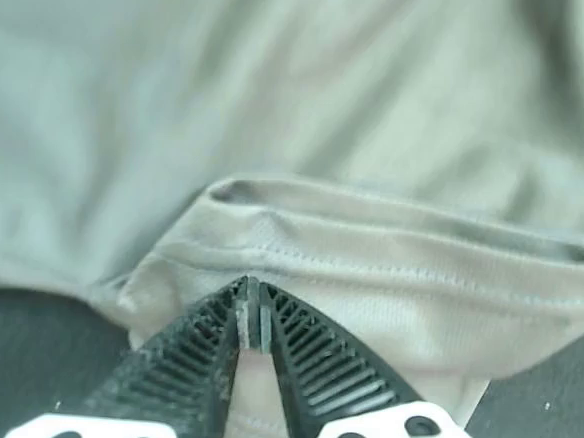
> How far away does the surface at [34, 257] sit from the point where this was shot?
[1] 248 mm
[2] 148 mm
2
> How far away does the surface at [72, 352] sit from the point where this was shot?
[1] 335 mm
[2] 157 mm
2
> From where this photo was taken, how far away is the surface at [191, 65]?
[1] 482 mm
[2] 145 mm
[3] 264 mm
2
